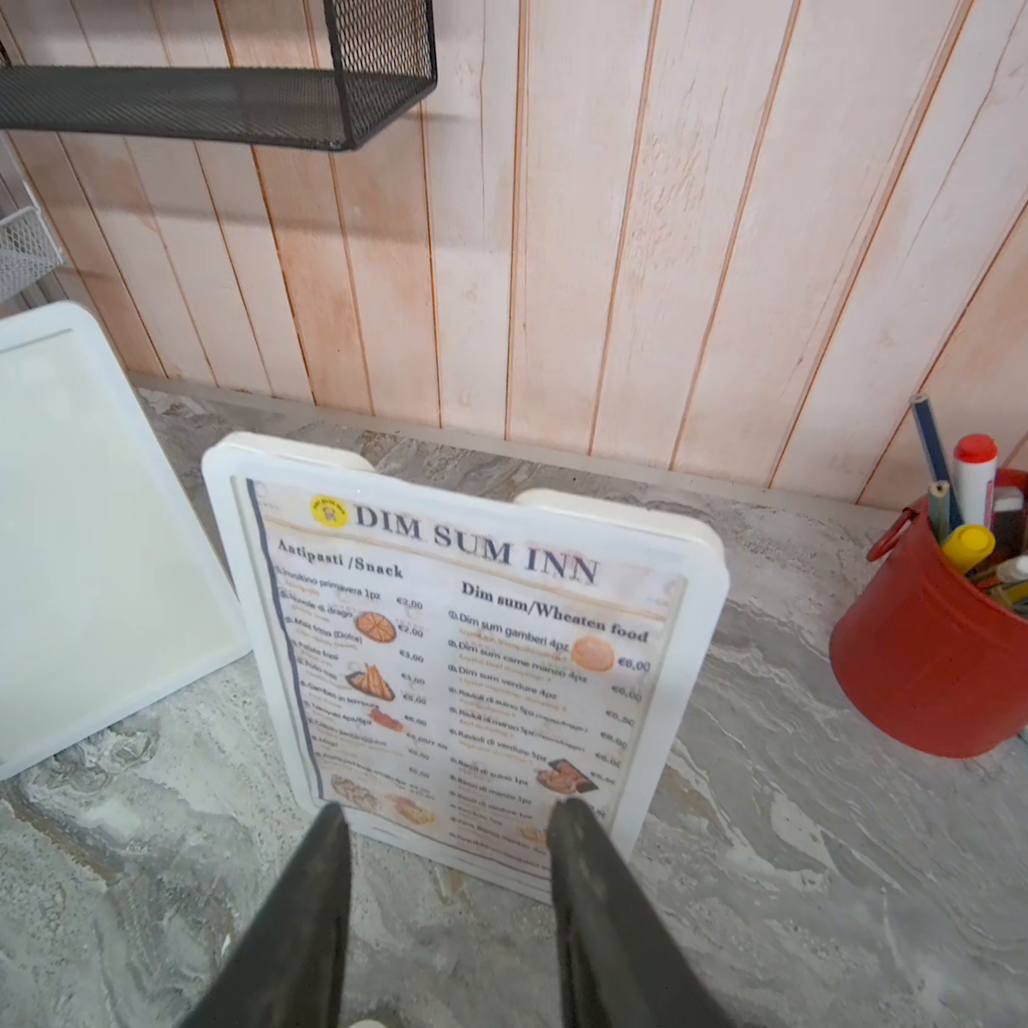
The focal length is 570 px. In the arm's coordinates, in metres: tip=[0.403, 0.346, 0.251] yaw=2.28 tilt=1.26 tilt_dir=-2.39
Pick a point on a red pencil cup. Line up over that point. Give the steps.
Red pencil cup: pixel (951, 669)
Spot straight below the gripper: (511, 1021)
Gap right in the picture ~ 0.222 m
Gap up in the picture ~ 0.118 m
Picture right, in the arm's axes = (cos(yaw), sin(yaw)) = (cos(2.28), sin(2.28)) = (-0.651, 0.759)
Picture up, in the arm's axes = (-sin(yaw), cos(yaw)) = (-0.759, -0.651)
Move = gap right * picture right + gap up * picture up = 0.222 * (-0.651, 0.759) + 0.118 * (-0.759, -0.651) = (-0.234, 0.092) m
New position = tip + move = (0.403, 0.346) + (-0.234, 0.092) = (0.169, 0.438) m
Length of the move = sqrt((-0.234)**2 + 0.092**2) = 0.251 m
Lined up to begin with (within 0.02 m)? 0.251 >= 0.02, so no
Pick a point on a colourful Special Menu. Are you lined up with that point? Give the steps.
Colourful Special Menu: pixel (466, 640)
Spot straight below the gripper: (511, 1021)
Gap right in the picture ~ -0.006 m
Gap up in the picture ~ 0.080 m
Picture right, in the arm's axes = (cos(yaw), sin(yaw)) = (cos(2.28), sin(2.28)) = (-0.651, 0.759)
Picture up, in the arm's axes = (-sin(yaw), cos(yaw)) = (-0.759, -0.651)
Move = gap right * picture right + gap up * picture up = -0.006 * (-0.651, 0.759) + 0.080 * (-0.759, -0.651) = (-0.057, -0.057) m
New position = tip + move = (0.403, 0.346) + (-0.057, -0.057) = (0.346, 0.289) m
Length of the move = sqrt((-0.057)**2 + (-0.057)**2) = 0.081 m
Lined up (within 0.02 m)? 0.081 >= 0.02, so no
